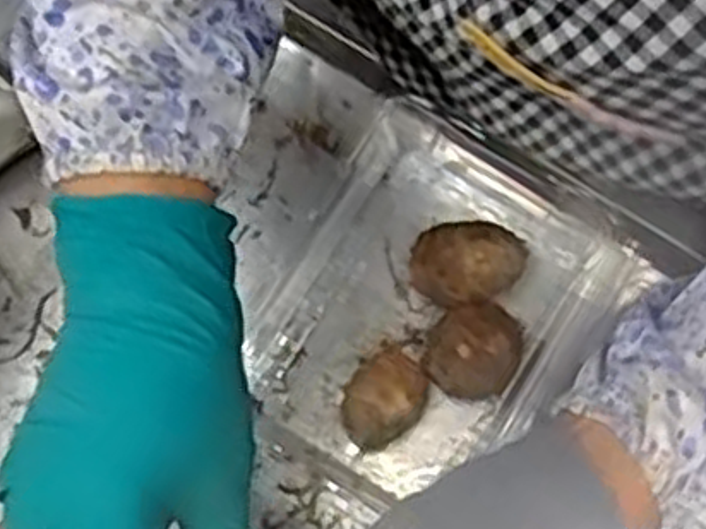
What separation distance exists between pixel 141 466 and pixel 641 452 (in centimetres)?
15.6

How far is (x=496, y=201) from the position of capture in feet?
1.752

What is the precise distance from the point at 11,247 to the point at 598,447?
0.334 meters

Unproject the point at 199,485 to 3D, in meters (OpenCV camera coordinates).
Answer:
(-0.047, 0.068, 0.340)

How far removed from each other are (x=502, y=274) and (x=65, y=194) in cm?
20.8

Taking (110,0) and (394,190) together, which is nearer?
(110,0)

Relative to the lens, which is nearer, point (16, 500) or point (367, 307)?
point (16, 500)

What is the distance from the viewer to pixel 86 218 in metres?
0.360

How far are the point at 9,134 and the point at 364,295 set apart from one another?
7.44 inches

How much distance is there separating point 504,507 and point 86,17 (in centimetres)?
21.0

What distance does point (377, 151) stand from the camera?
544 mm

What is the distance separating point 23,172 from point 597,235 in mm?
291

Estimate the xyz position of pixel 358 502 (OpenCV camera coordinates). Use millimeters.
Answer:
(3, 113, 517)

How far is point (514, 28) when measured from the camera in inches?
12.32

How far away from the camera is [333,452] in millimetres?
522

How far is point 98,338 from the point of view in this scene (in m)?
0.348

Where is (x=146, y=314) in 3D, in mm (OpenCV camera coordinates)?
(-64, 16, 348)

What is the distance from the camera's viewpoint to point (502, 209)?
533mm

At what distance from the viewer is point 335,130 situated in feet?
1.812

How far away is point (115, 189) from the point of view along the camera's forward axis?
0.356 meters

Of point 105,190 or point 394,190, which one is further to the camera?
point 394,190
